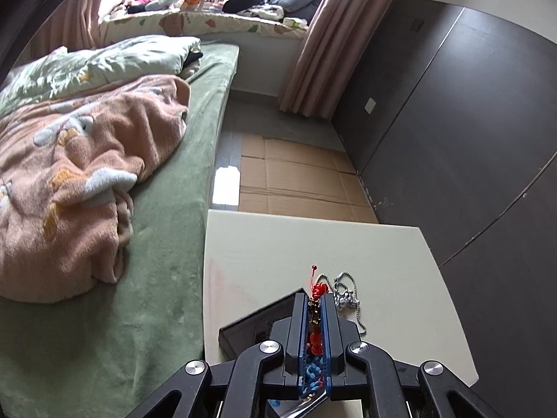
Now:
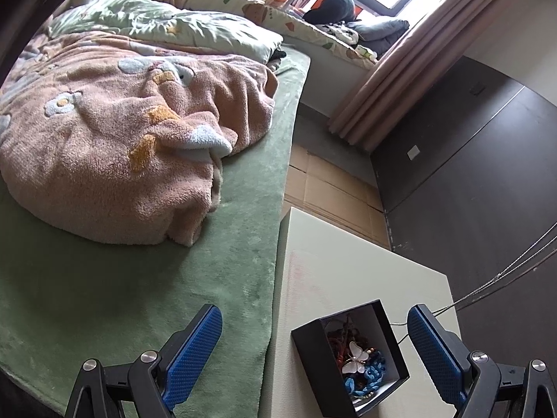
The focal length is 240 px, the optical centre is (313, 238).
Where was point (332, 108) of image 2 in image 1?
[277, 86]
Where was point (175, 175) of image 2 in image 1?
[82, 227]
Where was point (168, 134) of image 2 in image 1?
[65, 196]
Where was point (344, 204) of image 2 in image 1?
[311, 178]
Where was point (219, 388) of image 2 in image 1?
hidden
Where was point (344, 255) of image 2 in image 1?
[274, 243]
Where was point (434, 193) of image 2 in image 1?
[399, 141]
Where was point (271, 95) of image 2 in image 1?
[185, 101]
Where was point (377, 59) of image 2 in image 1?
[307, 26]
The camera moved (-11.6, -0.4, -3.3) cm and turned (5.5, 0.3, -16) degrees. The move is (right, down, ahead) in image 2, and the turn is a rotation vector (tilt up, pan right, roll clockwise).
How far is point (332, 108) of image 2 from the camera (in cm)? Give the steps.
In image 1: (277, 86)
Lens distortion: too large to triangulate
Estimated depth: about 160.8 cm
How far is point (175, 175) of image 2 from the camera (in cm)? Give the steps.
In image 1: (82, 227)
Lens distortion: too large to triangulate
Estimated depth: about 22.3 cm
